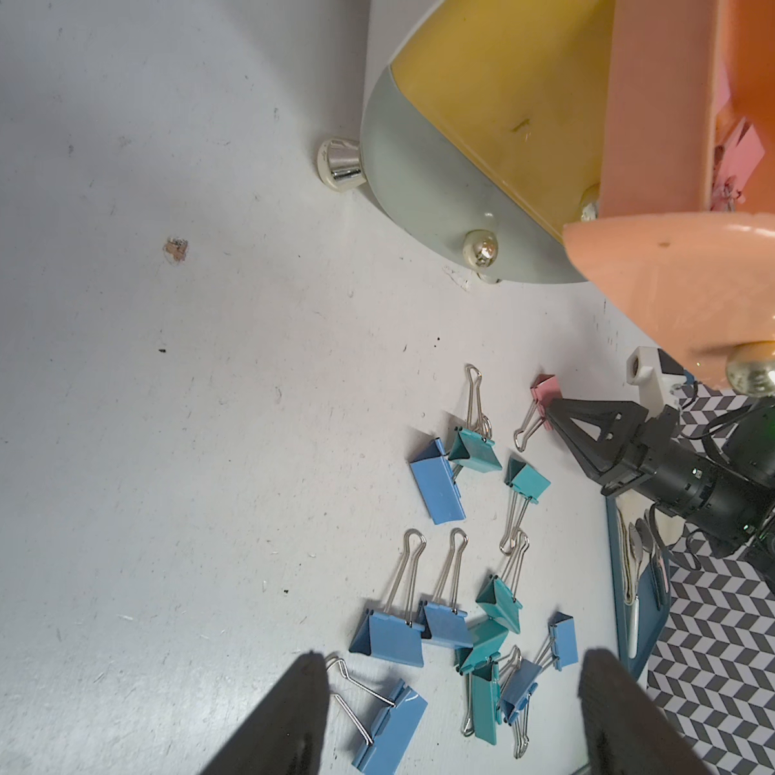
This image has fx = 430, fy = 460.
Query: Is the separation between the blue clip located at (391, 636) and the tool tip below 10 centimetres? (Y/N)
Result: N.
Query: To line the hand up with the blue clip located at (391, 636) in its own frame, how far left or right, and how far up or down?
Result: 2.6 centimetres to the left; 16.0 centimetres down.
